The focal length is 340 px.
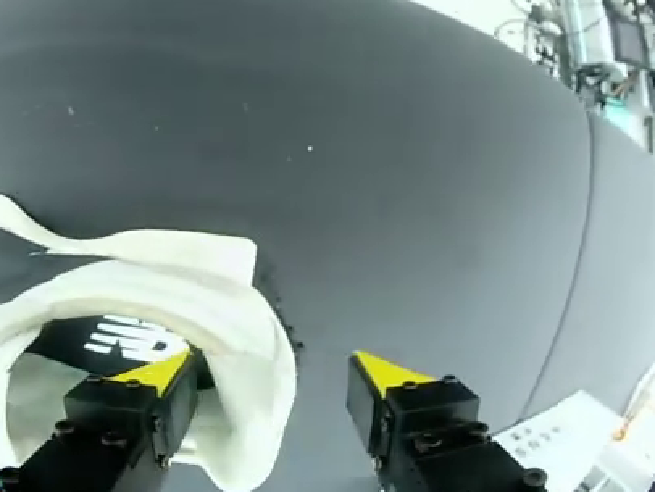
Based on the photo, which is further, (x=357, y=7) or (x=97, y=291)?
(x=357, y=7)

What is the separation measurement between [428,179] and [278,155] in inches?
3.88

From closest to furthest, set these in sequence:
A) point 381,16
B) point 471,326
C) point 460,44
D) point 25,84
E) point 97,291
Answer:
point 97,291, point 25,84, point 381,16, point 460,44, point 471,326

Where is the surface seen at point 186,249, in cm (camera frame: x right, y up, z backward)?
(-7.3, -0.2, -16.6)

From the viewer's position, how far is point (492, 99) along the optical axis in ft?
0.71

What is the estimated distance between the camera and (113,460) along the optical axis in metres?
0.05

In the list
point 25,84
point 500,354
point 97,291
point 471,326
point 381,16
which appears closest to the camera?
point 97,291

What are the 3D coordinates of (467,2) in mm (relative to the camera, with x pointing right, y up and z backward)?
(588, 917, -995)

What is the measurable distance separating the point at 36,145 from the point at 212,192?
0.362ft

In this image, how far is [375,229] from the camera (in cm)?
20.8

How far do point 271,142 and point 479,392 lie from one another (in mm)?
295

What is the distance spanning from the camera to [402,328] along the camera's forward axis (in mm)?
235

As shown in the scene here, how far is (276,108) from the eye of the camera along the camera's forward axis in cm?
17.2

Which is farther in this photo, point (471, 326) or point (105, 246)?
point (471, 326)

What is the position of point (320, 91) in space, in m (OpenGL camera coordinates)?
(-0.002, 0.086, -0.178)

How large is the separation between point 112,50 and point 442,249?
0.793 feet

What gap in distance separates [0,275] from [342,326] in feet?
0.71

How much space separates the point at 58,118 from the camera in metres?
0.13

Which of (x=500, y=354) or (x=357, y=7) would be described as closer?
(x=357, y=7)

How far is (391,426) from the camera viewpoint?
0.08 m

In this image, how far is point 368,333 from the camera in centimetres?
22.6

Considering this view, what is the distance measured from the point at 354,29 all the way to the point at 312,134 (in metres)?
0.07

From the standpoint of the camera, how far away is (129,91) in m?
0.14
